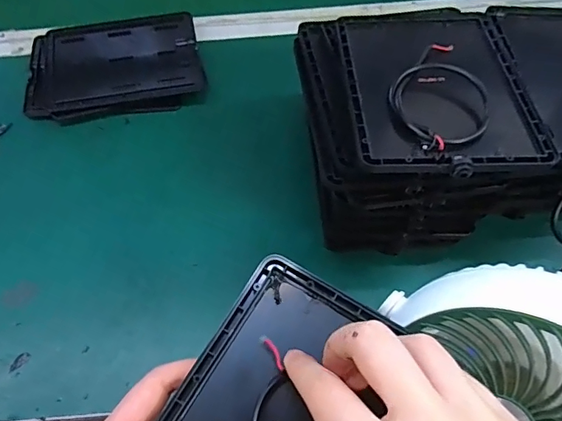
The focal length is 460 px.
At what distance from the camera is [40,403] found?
32.3 centimetres

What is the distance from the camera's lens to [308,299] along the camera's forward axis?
25.3 centimetres

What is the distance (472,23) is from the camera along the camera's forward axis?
400 mm

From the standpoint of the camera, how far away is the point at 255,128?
492 millimetres

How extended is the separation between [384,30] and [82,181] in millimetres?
303

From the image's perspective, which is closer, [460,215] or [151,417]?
[151,417]

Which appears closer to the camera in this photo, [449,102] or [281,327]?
[281,327]

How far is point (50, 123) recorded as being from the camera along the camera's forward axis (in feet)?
1.50

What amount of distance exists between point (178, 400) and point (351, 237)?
214 millimetres

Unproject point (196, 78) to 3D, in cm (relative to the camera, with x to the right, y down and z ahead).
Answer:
(-9.2, -13.8, 49.1)

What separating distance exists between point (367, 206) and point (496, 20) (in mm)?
200

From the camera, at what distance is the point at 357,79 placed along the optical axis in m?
0.35

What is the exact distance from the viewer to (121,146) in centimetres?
46.1

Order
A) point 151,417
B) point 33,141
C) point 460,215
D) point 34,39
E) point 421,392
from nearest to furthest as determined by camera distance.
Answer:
point 421,392, point 151,417, point 460,215, point 33,141, point 34,39

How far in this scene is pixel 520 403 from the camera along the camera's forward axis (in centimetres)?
24.1

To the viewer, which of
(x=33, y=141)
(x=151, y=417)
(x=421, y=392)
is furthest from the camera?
(x=33, y=141)

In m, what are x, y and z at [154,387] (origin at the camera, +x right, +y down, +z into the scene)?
(-0.068, 0.095, 0.230)

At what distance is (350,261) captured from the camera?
431mm

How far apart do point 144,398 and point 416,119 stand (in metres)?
0.24

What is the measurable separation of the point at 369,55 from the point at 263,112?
159 mm

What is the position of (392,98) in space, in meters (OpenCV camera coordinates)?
(0.074, -0.075, 0.335)

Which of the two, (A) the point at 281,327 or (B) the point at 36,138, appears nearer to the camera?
(A) the point at 281,327

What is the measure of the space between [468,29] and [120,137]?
0.32 m
